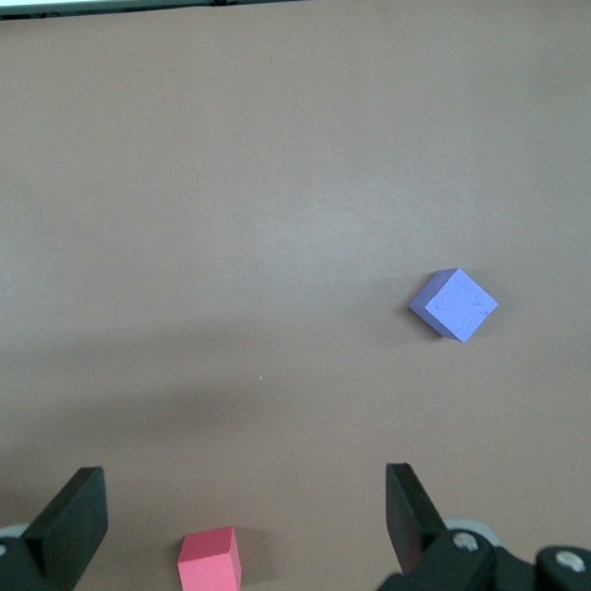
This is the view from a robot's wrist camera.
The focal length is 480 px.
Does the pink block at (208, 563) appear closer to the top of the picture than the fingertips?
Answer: No.
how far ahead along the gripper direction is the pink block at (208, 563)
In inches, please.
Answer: 13.2 in.
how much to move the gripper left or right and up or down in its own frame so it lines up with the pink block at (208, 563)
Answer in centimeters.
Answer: 6.4 cm to the left; 27.8 cm down.
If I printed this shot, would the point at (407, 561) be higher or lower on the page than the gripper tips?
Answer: Lower.
